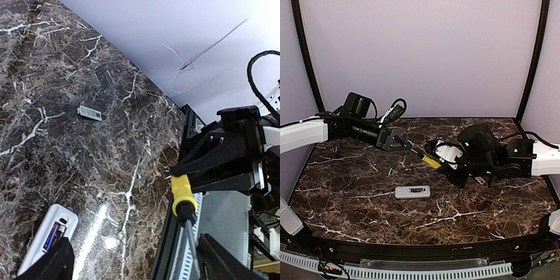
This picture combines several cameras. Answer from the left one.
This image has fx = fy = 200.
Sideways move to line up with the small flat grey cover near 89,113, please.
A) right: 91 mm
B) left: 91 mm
B
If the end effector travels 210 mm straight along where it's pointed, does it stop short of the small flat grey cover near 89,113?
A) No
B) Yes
B
